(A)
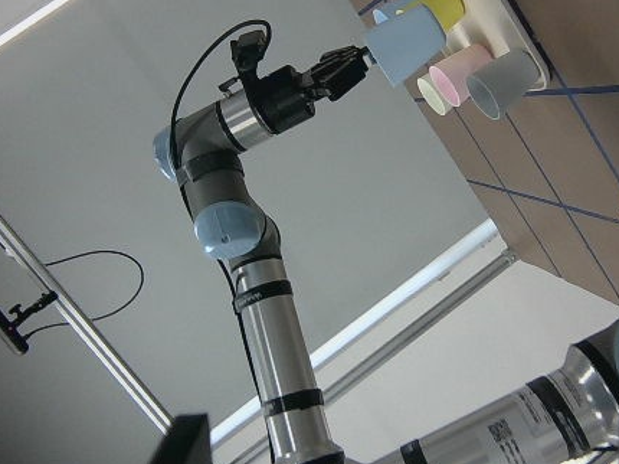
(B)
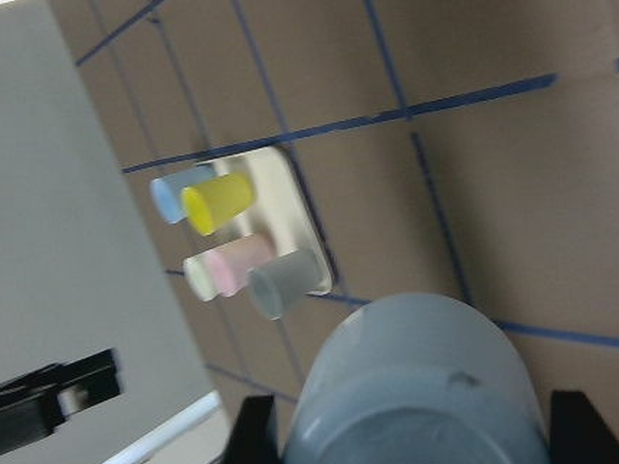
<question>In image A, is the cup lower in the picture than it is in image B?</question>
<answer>no</answer>
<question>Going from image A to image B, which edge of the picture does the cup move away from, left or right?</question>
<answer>right</answer>
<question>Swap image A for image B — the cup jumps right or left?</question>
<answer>left</answer>
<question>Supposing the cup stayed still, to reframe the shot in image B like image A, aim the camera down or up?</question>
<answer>down</answer>
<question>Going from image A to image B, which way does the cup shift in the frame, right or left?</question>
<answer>left</answer>
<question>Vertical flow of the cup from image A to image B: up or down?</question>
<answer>down</answer>
